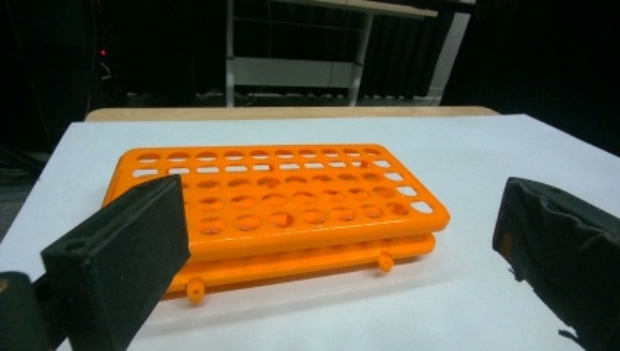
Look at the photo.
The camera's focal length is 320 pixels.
closer: the surface at <420, 94> or the surface at <312, 288>: The surface at <312, 288>.
sensor-to-surface at <201, 138> distance: 0.39 meters.
the surface at <106, 100> depth: 1.47 meters.
